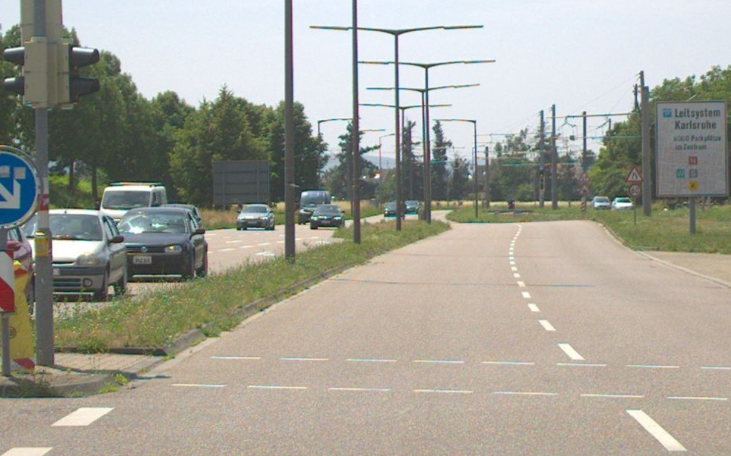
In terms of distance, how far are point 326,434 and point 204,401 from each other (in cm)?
291

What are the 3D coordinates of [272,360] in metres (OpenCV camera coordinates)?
(-0.89, 1.25, 24.22)

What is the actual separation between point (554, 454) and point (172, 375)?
713cm

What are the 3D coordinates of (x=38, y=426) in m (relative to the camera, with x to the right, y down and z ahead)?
(-2.18, 1.31, 17.04)

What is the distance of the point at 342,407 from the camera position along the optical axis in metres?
18.6

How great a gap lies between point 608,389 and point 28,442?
6.30 meters

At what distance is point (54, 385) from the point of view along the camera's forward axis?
791 inches

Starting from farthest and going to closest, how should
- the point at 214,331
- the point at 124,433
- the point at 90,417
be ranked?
the point at 214,331, the point at 90,417, the point at 124,433

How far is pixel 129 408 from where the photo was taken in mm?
18302

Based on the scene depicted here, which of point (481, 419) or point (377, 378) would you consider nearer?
point (481, 419)

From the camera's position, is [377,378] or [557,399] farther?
[377,378]

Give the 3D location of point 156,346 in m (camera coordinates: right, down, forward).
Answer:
(-2.07, 1.16, 25.27)

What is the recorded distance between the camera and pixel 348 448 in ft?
51.0

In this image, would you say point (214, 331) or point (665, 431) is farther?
point (214, 331)

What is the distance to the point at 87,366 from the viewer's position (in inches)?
825

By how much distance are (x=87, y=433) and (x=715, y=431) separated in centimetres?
415

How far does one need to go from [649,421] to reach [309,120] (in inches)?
1428

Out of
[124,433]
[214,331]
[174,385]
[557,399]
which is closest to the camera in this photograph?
[124,433]

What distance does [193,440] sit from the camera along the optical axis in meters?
15.8

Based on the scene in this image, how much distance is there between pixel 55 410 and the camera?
717 inches

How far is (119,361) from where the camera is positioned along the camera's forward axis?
77.9 ft

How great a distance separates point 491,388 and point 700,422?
137 inches

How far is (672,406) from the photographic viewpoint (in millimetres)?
18899
